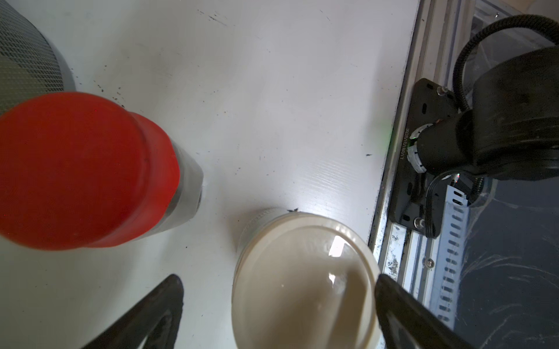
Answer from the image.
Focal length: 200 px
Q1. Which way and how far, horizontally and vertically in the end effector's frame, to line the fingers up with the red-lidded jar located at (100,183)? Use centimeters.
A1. 7.5 centimeters to the left / 4.8 centimeters up

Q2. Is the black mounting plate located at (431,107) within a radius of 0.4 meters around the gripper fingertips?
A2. yep

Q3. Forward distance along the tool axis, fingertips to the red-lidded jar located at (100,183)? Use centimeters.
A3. roughly 0.9 centimeters

